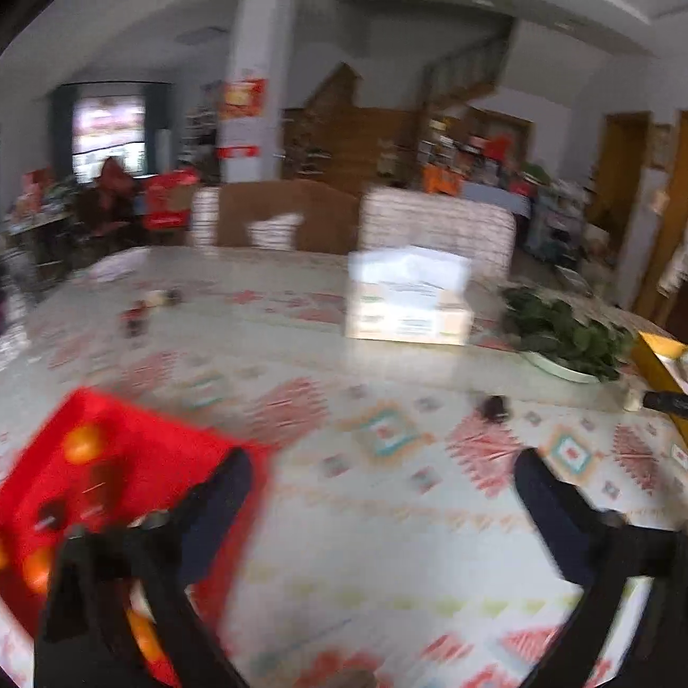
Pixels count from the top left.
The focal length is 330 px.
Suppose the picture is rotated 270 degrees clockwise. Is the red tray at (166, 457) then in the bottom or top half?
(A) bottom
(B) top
A
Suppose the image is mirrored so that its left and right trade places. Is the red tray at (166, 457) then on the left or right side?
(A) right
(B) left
A
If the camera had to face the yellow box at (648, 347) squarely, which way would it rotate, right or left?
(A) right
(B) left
A
